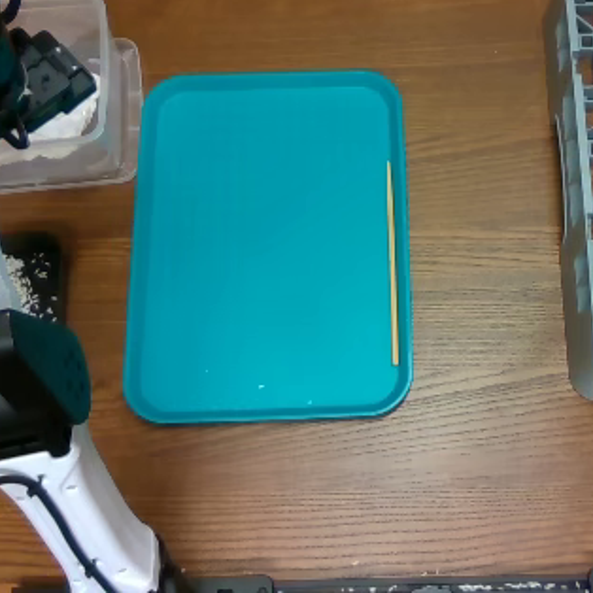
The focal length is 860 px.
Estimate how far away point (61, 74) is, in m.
0.682
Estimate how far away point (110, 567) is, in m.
0.630
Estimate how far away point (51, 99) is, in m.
0.675
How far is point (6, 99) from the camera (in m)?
0.632
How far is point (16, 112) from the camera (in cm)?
65.7
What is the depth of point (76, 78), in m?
0.704
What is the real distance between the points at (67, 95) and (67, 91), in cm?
0.3
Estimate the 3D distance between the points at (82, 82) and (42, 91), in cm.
3.9
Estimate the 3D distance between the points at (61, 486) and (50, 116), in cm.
29.7
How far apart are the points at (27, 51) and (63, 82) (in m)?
0.037
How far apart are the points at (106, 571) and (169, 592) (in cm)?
7.8
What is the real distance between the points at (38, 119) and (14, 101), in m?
0.040
